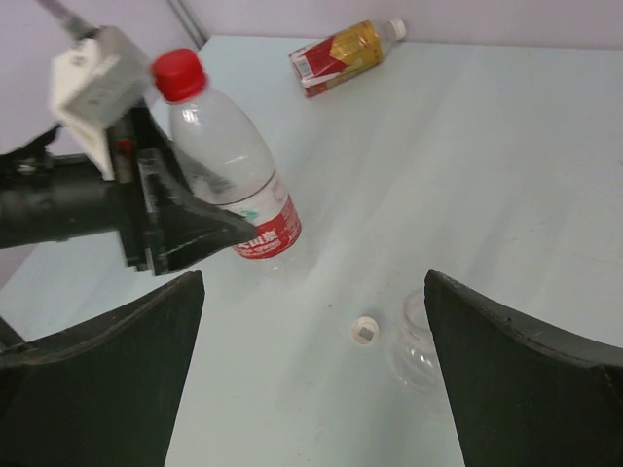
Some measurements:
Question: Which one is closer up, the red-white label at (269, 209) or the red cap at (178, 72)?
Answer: red cap

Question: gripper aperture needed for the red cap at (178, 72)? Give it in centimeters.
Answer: 3.2

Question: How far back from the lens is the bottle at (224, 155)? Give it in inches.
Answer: 11.5

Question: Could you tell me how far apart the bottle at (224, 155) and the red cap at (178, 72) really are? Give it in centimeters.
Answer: 7.1

